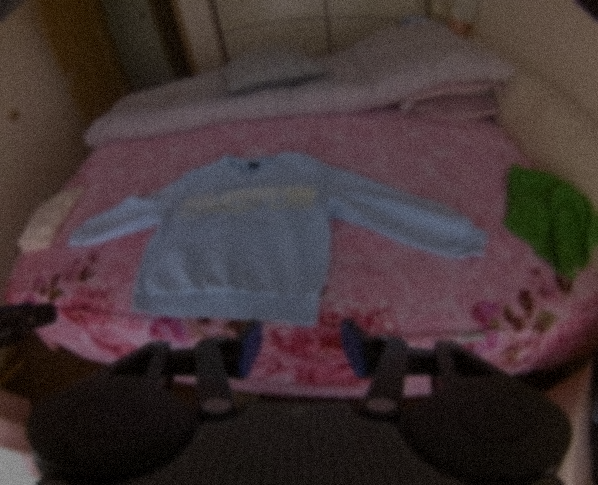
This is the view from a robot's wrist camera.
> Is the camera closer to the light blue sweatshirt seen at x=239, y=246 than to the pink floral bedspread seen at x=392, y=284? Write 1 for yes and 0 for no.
0
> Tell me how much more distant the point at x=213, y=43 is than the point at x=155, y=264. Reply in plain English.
The point at x=213, y=43 is 112.0 cm farther back.
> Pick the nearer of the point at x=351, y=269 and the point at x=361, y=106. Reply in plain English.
The point at x=351, y=269 is nearer the lens.
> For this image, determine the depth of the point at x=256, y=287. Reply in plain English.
53.8 cm or so.
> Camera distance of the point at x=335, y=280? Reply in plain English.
Around 53.8 cm.
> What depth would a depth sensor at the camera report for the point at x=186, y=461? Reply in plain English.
That's 4.0 cm.
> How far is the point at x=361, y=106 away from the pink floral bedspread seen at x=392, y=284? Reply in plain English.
They're about 71.9 cm apart.
